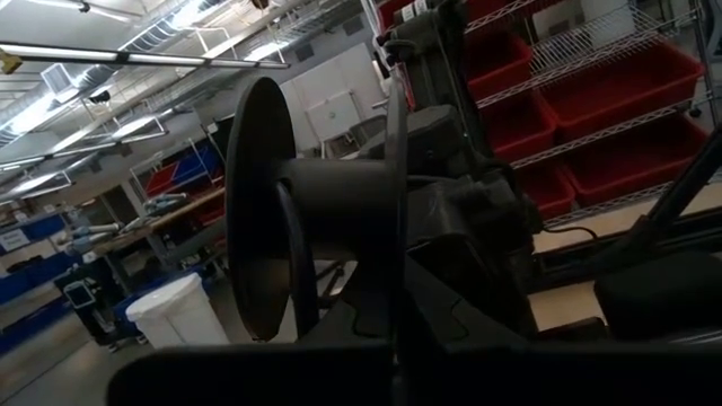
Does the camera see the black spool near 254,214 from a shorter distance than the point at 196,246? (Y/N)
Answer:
Y
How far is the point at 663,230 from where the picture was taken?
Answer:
about 45.8 centimetres
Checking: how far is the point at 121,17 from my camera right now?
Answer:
about 375.3 centimetres
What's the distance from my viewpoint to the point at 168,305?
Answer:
about 212.0 centimetres
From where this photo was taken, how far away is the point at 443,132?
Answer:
about 20.0 centimetres
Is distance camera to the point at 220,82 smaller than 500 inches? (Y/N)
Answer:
Y
